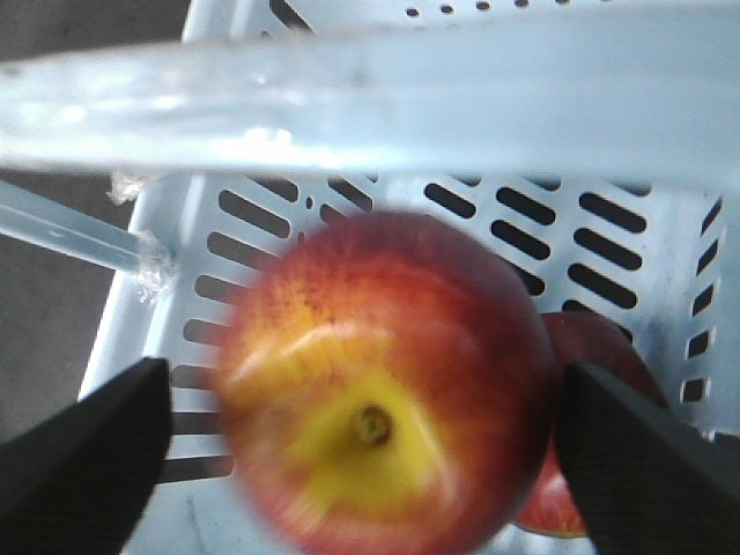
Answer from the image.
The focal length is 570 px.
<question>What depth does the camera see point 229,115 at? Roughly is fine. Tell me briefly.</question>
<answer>Roughly 20 cm.</answer>
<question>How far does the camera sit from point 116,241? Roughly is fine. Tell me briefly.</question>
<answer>That's 18 cm.</answer>
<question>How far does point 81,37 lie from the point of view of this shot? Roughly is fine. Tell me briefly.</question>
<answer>About 51 cm.</answer>
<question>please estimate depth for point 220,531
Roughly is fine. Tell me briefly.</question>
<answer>22 cm or so.</answer>
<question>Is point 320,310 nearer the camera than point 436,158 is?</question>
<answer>nope</answer>
